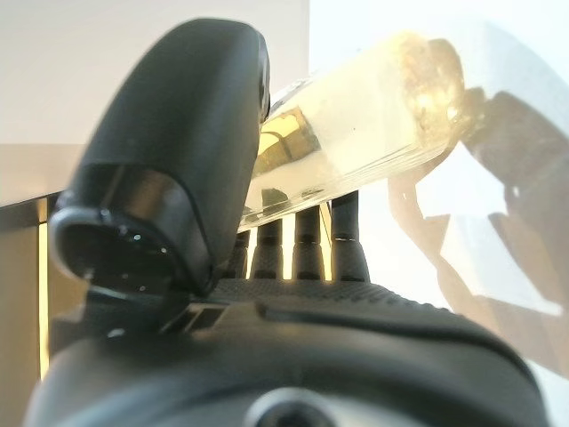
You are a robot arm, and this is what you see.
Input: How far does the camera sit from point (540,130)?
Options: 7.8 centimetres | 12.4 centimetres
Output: 7.8 centimetres
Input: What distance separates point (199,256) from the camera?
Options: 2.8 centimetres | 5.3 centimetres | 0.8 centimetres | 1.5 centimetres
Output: 5.3 centimetres
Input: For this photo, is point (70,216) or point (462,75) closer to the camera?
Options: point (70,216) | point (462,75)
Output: point (70,216)
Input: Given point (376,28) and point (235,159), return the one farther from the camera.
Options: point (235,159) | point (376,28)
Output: point (376,28)
